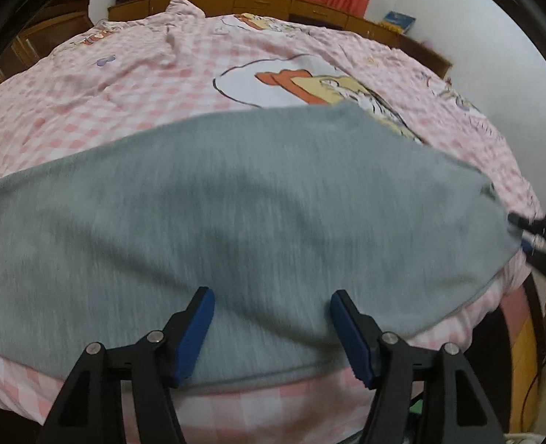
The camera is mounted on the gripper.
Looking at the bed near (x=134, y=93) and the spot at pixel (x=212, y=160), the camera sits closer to the spot at pixel (x=212, y=160).
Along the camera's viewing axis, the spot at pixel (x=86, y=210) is 0.102 meters out.
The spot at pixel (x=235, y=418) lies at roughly 0.082 meters from the camera.
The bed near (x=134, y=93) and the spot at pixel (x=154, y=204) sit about 0.246 meters from each other.
